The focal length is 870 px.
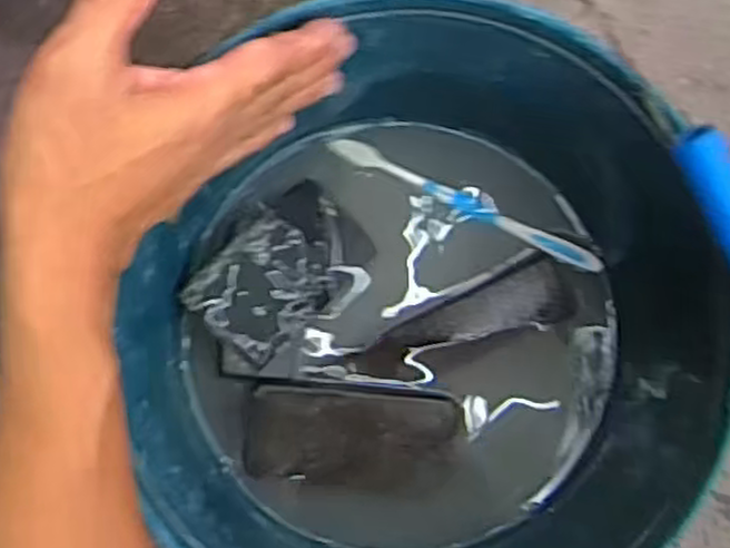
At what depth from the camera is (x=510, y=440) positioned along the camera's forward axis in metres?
0.640

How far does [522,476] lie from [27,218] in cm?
42.9

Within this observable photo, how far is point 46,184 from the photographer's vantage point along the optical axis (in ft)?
1.061

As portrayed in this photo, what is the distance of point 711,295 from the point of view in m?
0.415

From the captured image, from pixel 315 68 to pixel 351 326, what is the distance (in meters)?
0.189

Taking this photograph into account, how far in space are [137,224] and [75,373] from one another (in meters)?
0.066

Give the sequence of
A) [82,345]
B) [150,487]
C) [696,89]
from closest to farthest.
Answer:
1. [82,345]
2. [150,487]
3. [696,89]

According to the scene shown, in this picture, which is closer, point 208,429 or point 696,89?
point 208,429

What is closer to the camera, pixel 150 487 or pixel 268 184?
pixel 150 487

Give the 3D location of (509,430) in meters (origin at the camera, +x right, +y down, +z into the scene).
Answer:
(0.105, 0.114, 0.639)

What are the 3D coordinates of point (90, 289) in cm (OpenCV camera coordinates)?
(-10.9, 0.6, 33.9)

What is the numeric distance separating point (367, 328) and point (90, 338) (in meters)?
0.233

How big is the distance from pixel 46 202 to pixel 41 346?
0.056 m

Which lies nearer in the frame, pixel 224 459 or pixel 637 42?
pixel 224 459

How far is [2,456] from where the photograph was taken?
0.332m

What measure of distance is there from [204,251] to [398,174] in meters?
0.133

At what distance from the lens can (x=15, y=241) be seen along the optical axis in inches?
12.85

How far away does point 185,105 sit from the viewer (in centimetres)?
34.4

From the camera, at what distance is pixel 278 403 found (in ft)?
1.731

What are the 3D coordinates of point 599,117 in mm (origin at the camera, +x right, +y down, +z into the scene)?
(122, -82, 457)

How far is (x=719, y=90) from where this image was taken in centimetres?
71.6

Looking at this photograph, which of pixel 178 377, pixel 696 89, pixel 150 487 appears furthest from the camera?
pixel 696 89

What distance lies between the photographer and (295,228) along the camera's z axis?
0.545 meters
